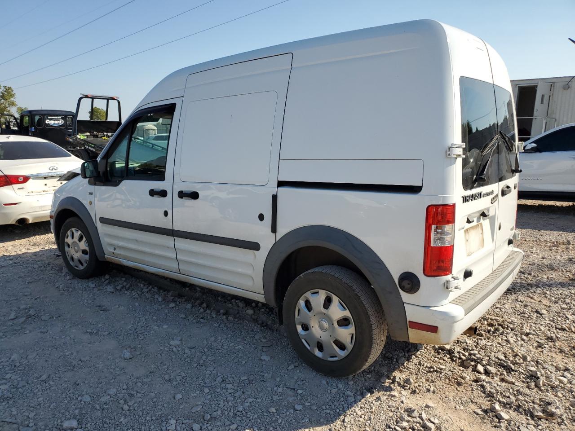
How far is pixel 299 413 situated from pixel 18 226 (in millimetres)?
7132

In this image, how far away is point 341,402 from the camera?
282 cm

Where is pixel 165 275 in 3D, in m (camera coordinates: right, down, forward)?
(-1.16, 0.58, 4.21)

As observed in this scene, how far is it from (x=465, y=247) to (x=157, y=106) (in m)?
2.91

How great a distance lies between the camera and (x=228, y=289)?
145 inches

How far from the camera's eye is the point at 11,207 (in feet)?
21.6

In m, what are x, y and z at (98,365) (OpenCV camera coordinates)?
(-1.39, 1.10, 3.24)

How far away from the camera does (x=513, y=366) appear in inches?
123

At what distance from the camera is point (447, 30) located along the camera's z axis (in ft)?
8.38

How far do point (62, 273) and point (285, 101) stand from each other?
3.76 m

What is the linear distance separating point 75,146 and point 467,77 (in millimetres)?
13510

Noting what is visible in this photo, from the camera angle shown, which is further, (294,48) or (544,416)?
(294,48)

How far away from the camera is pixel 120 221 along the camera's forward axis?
441cm

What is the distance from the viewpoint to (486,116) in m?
2.95

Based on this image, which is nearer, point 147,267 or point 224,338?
point 224,338

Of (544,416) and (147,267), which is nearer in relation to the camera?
(544,416)

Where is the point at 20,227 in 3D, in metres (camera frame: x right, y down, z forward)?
(-4.69, 0.21, 7.78)

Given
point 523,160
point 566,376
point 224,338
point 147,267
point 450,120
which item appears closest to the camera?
point 450,120

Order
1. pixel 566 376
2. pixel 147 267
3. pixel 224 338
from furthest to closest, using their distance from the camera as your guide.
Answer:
1. pixel 147 267
2. pixel 224 338
3. pixel 566 376

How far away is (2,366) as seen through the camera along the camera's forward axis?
127 inches

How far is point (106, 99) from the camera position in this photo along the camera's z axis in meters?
14.0

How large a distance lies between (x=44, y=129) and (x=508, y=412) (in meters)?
16.3

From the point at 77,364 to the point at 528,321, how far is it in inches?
144
